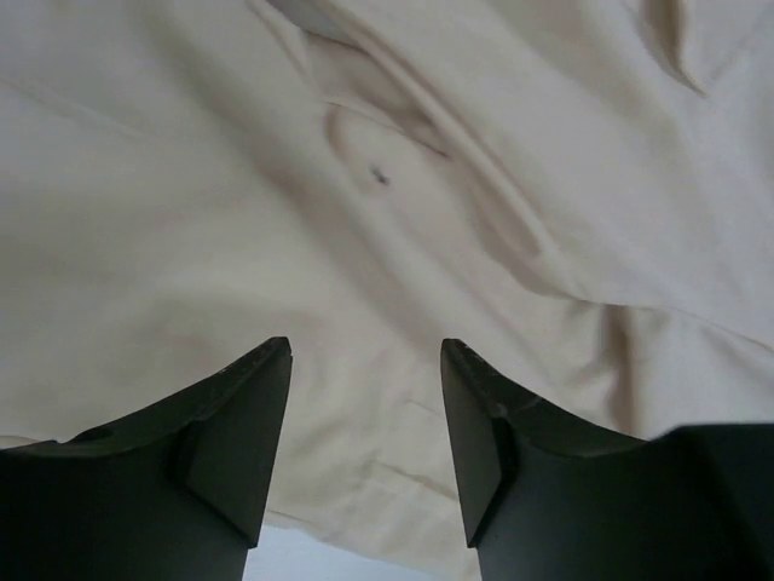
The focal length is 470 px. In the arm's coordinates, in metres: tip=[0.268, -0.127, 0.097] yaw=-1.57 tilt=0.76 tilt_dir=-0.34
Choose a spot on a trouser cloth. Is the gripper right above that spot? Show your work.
Trouser cloth: pixel (399, 206)
Spot straight below the gripper: (322, 299)
Offset right in the picture: about 0.039 m
Offset up in the picture: about 0.045 m
Picture right, in the arm's axes = (cos(yaw), sin(yaw)) = (cos(-1.57), sin(-1.57)) = (0.001, -1.000)
Picture up, in the arm's axes = (-sin(yaw), cos(yaw)) = (1.000, 0.001)
Move = offset right * picture right + offset up * picture up = 0.039 * (0.001, -1.000) + 0.045 * (1.000, 0.001) = (0.045, -0.039) m
Target = tip + move = (0.268, -0.127) + (0.045, -0.039) = (0.313, -0.166) m
Distance to move = sqrt(0.045^2 + (-0.039)^2) = 0.060 m
Lined up (within 0.02 m)? 0.060 >= 0.02, so no
